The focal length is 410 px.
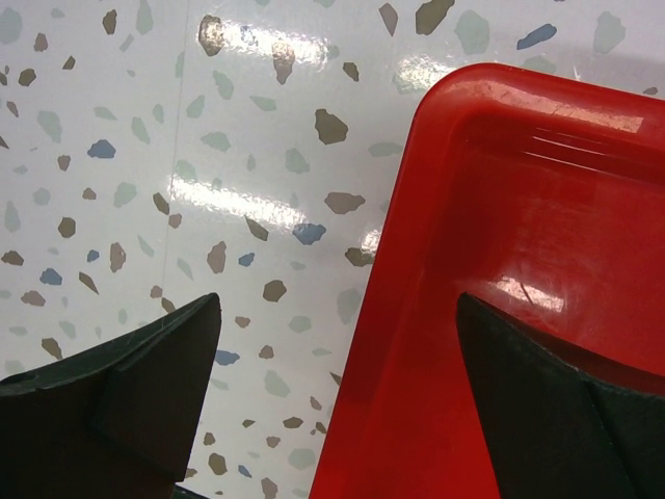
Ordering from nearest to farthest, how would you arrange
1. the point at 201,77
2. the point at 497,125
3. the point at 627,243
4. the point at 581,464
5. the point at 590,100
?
the point at 581,464
the point at 590,100
the point at 497,125
the point at 627,243
the point at 201,77

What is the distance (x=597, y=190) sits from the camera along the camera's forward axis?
0.603 feet

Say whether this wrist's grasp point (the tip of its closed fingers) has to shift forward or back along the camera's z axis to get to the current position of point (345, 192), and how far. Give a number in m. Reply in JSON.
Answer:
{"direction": "forward", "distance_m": 0.064}

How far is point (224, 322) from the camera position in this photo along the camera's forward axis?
25.4 cm

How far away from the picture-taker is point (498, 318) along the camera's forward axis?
115 mm

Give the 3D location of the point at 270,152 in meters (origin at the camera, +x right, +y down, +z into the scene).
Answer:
(-0.037, -0.055, 0.217)

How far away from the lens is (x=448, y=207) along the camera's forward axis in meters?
0.201

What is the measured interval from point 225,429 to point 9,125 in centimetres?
23.8

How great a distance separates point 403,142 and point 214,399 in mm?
204

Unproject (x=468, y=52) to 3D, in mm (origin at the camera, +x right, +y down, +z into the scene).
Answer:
(57, -92, 183)

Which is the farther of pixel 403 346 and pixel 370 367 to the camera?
pixel 403 346

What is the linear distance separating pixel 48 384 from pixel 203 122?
18.1 centimetres

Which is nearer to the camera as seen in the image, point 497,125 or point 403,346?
point 497,125

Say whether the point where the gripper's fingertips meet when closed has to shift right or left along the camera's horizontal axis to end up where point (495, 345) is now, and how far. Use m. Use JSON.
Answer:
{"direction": "right", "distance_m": 0.044}

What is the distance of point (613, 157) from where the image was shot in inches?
6.41

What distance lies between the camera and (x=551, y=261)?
197mm

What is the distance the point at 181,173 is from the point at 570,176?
0.202 metres

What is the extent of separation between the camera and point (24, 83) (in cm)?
24.0

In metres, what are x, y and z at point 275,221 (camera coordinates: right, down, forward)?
(-0.036, -0.019, 0.227)

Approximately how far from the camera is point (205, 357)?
0.133m

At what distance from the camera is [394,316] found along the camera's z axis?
0.462ft

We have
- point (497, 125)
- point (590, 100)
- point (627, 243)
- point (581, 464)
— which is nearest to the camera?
point (581, 464)

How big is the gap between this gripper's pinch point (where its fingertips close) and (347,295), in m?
0.080

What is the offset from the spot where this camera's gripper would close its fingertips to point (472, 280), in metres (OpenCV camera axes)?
(0.068, -0.006, 0.059)

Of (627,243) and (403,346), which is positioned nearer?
(627,243)

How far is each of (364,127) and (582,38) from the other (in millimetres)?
100

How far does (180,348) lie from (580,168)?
180mm
